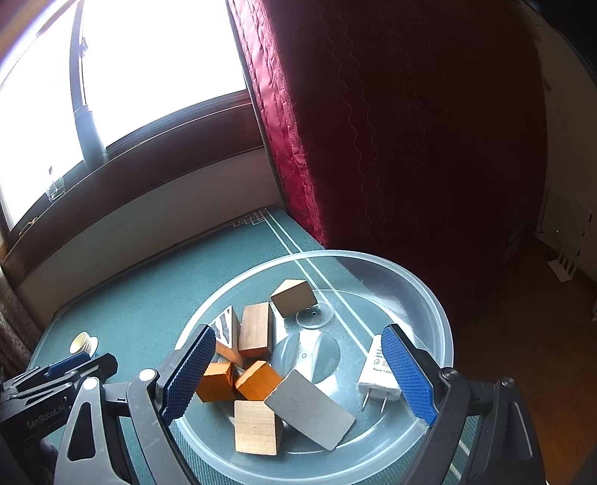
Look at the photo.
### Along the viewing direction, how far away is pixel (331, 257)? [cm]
About 24.9 cm.

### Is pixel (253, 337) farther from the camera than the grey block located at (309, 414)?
yes

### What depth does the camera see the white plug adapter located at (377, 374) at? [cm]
About 13.2 cm from the camera.

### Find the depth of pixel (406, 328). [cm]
It's 17.7 cm away.

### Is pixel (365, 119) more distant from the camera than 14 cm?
yes

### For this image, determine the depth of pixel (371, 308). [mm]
The camera is 211 mm from pixel (371, 308).

